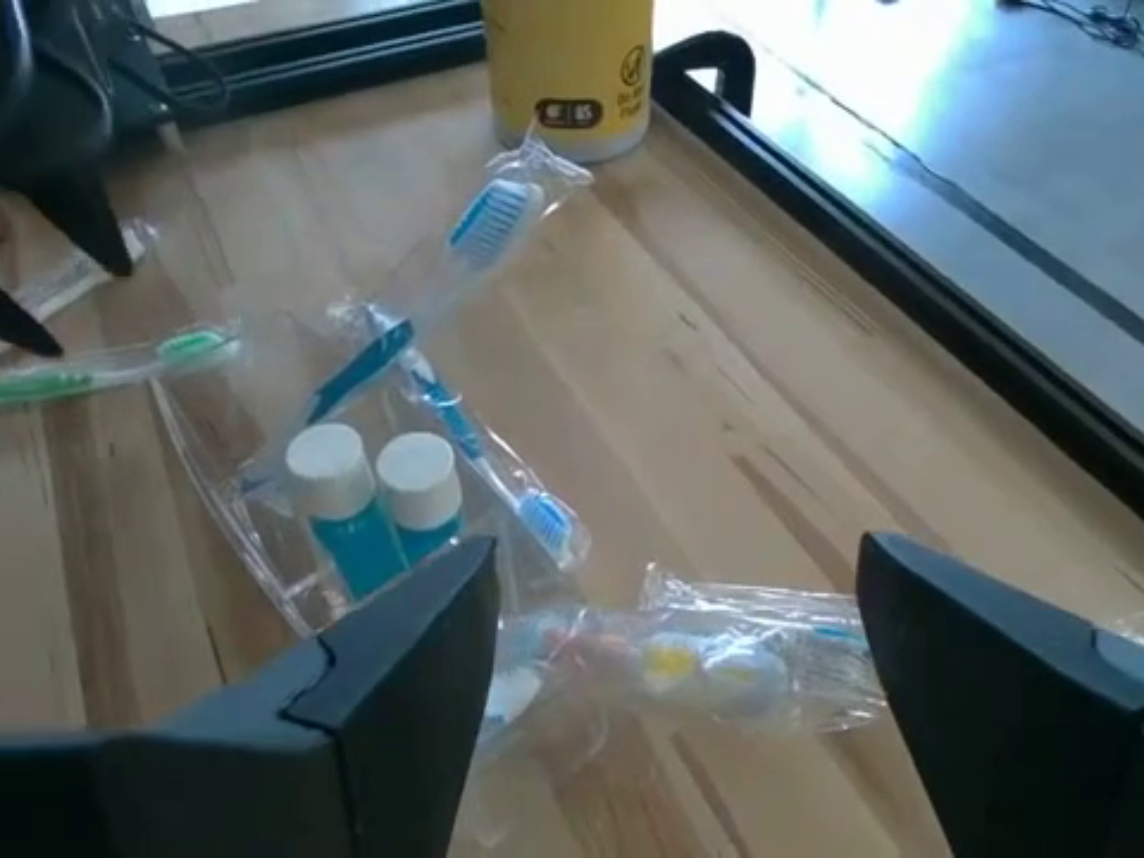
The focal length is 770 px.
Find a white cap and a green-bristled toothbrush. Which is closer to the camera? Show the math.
White cap: at (415, 463), depth ≈ 22.6 cm
Green-bristled toothbrush: at (117, 368), depth ≈ 37.4 cm
Compare the depths: 22.6 < 37.4
Answer: white cap
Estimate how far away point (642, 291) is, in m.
0.423
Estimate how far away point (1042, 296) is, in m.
1.763
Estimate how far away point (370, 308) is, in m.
0.406
